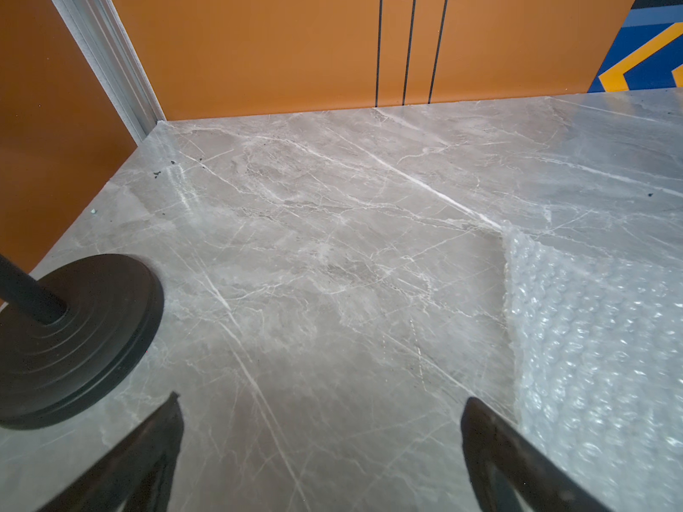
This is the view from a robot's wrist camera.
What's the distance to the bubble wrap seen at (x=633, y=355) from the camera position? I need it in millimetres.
Estimated at 166 mm.

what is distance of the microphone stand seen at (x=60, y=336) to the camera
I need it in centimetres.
It's about 17 cm away.

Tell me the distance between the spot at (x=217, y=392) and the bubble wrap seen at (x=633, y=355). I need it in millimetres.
They're about 232 mm apart.

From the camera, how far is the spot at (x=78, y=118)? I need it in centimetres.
The camera is 32 cm from the spot at (x=78, y=118).

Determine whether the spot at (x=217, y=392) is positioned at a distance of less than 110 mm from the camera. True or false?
False.

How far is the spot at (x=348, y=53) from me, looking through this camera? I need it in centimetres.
Maybe 37 cm.

